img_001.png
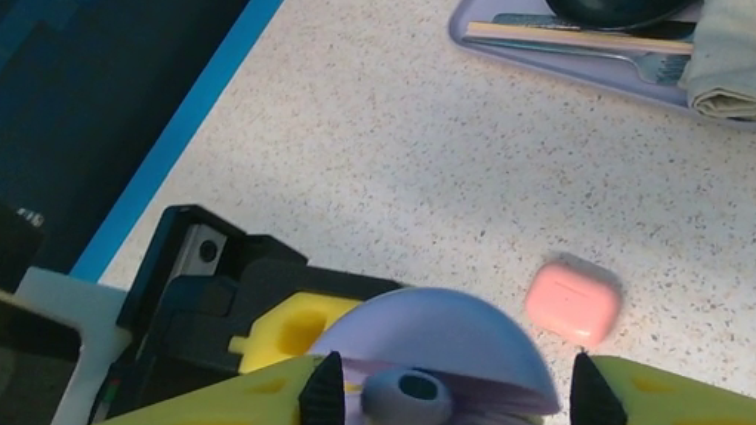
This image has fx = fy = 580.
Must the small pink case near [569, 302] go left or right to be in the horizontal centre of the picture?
left
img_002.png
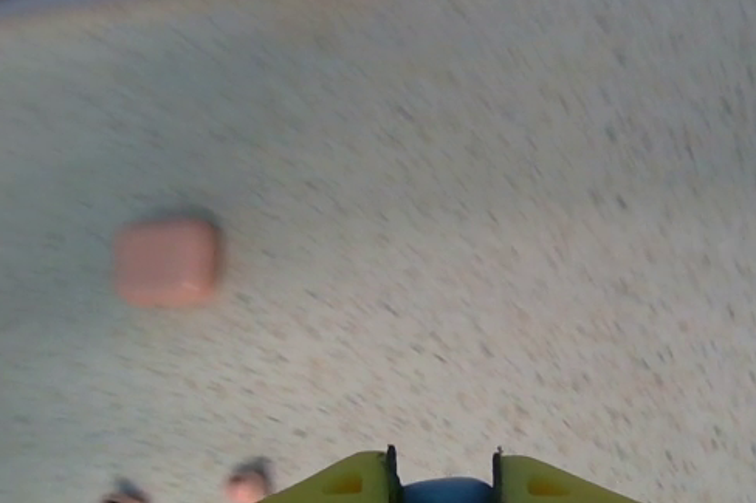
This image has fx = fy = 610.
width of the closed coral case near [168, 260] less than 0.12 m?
yes
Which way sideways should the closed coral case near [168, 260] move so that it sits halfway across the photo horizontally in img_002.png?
right
